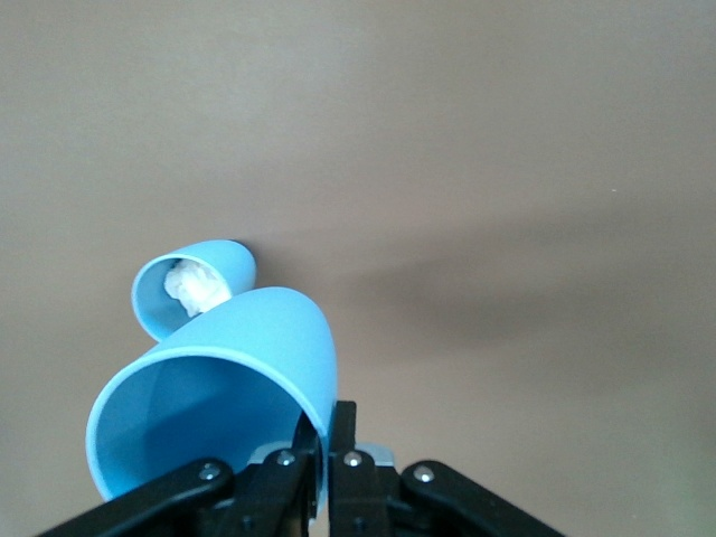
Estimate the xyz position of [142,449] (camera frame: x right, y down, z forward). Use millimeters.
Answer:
(-79, 65, 156)

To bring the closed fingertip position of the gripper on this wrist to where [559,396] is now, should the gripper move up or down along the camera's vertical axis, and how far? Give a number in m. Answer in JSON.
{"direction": "down", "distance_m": 0.071}

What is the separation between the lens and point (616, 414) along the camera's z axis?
1.472 feet

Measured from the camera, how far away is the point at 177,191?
15.96 inches

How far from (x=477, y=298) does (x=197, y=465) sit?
34.8 centimetres

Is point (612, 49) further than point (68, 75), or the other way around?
point (68, 75)

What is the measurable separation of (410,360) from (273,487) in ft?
1.145

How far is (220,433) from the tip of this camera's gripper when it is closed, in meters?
0.063

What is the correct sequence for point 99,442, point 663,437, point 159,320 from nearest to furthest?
1. point 99,442
2. point 159,320
3. point 663,437

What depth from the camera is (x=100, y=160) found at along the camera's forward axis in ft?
1.314

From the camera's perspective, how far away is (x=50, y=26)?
0.371 m

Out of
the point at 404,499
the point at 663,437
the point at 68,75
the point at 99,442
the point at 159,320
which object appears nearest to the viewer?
the point at 404,499

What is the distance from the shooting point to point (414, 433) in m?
0.467

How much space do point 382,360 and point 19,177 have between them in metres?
0.393

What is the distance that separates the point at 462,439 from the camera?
0.466 m

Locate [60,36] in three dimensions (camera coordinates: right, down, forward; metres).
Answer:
(-0.260, -0.203, 0.372)

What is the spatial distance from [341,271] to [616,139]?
27.2 centimetres

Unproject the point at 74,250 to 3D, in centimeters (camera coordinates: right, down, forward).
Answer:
(-28.5, -2.0, 42.6)

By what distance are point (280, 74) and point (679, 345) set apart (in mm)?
459

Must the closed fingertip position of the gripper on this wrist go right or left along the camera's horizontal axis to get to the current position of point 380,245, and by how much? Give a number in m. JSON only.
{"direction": "right", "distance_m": 0.030}

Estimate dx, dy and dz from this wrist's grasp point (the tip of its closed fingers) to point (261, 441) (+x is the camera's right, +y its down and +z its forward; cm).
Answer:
(-3.6, 2.0, 3.8)

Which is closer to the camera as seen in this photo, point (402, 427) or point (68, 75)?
point (68, 75)

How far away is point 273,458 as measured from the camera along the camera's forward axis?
117 millimetres

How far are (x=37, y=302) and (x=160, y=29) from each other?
0.985 feet

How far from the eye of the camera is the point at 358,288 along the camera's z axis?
423 millimetres

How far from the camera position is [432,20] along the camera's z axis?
0.356m

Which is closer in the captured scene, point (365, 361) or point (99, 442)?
point (99, 442)
